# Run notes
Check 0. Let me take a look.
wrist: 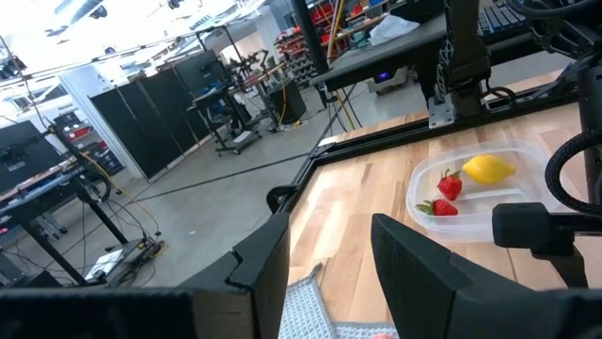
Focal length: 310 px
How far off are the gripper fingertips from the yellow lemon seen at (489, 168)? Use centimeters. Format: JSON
{"result_cm": 41.5}
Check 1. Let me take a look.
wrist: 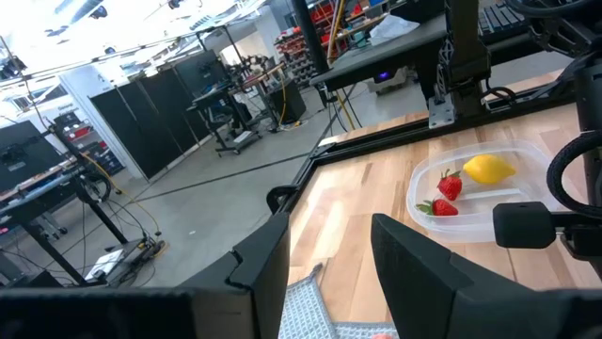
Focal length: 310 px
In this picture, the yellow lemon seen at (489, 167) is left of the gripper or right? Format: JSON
{"result": "right"}
